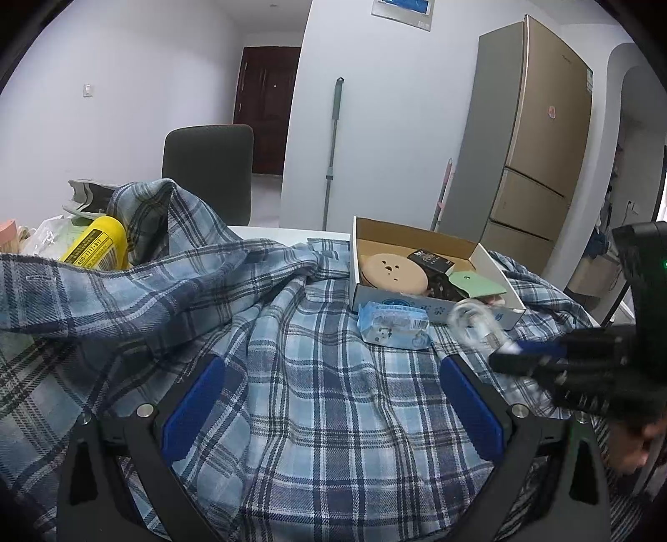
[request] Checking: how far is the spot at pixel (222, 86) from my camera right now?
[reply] About 247.0 cm from the camera.
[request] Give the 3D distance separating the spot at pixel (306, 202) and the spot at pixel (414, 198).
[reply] They're about 63.5 cm apart.
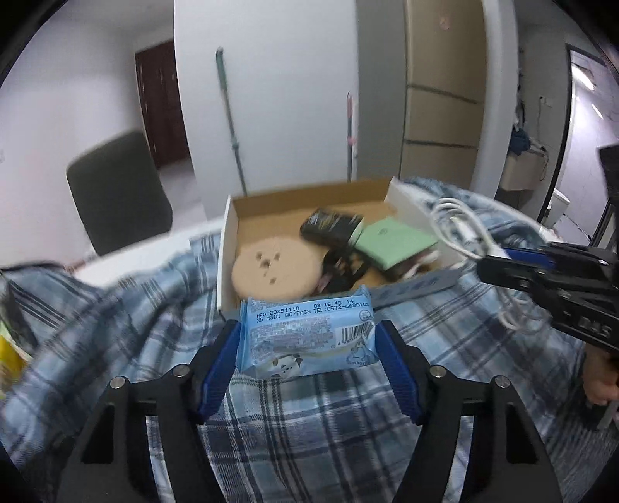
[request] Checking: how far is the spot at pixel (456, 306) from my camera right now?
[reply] About 21.7 cm from the camera.
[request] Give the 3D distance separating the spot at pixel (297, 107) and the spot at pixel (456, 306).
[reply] They're about 126.4 cm apart.
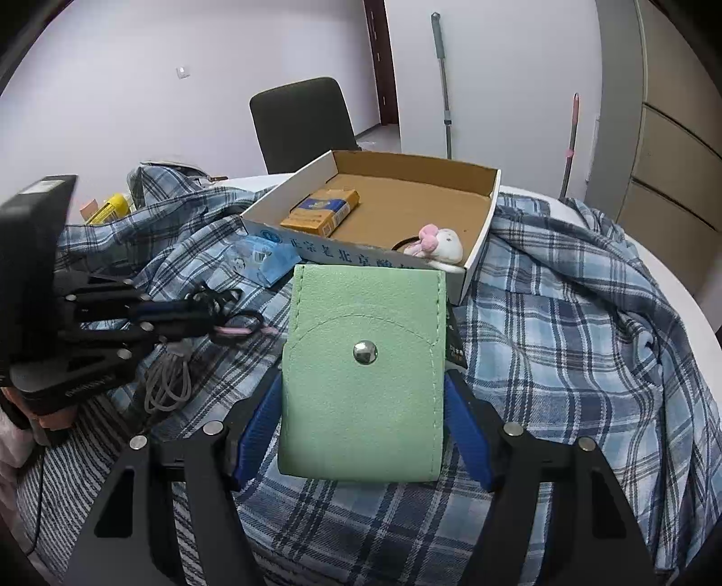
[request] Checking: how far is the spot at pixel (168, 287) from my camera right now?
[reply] About 27.5 cm from the camera.
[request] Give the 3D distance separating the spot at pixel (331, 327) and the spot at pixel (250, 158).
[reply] They're about 231.4 cm apart.
